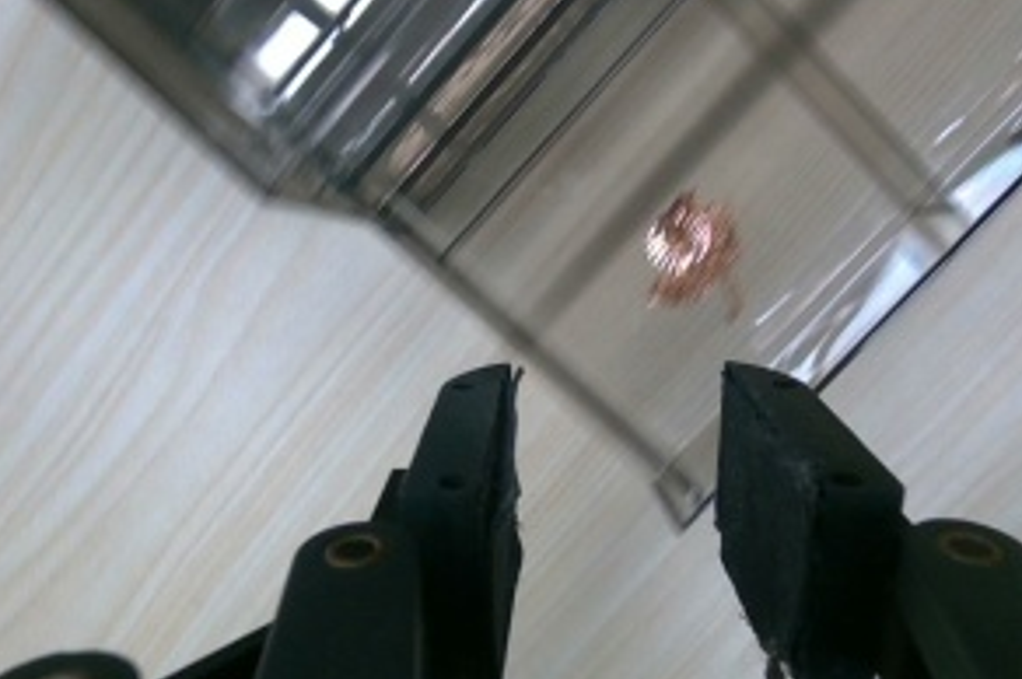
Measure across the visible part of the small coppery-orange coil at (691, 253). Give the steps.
True size ≈ 3.1 cm
Endpoints: (688, 194), (694, 302)
Apparent size = √((694 − 688)² + (302 − 194)²) = 108 px
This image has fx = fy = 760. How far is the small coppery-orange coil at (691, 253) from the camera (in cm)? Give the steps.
Distance = focal length × true size ÷ apparent size = 760 × 3.1 ÷ 108 = 21.8 cm
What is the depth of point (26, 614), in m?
0.24
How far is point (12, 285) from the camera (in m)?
0.22
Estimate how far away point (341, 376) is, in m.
0.23
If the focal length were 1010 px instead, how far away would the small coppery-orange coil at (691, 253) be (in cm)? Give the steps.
Distance = focal length × true size ÷ apparent size = 1010 × 3.1 ÷ 108 = 29.0 cm
